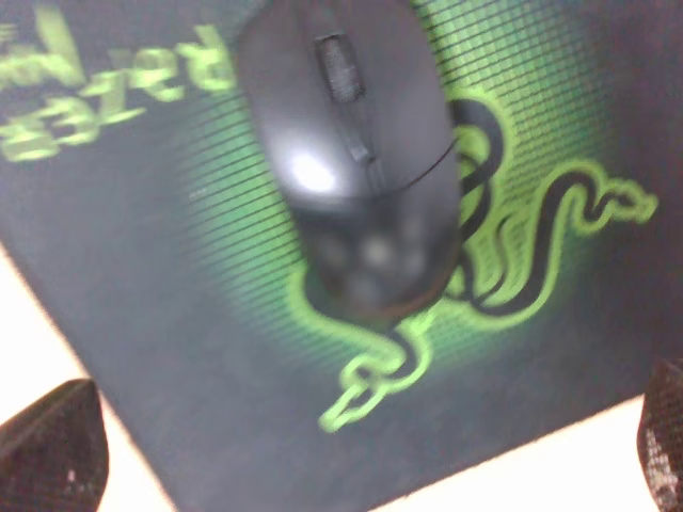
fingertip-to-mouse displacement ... 0.3cm left, 3.3cm up, 7.9cm forward.
